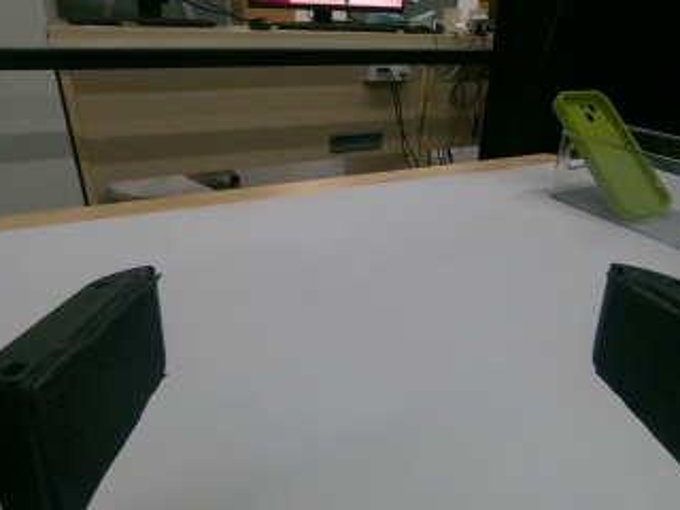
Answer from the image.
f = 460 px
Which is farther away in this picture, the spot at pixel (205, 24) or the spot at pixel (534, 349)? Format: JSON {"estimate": "spot at pixel (205, 24)"}
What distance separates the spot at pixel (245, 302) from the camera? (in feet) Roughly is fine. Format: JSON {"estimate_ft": 1}
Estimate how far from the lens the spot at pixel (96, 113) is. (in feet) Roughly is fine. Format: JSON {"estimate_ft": 4}
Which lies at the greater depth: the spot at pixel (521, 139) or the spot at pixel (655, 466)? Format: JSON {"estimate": "spot at pixel (521, 139)"}
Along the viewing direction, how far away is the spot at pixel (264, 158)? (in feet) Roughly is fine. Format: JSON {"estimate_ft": 5}
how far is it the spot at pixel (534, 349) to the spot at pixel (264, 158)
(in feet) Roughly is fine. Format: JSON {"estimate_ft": 5}
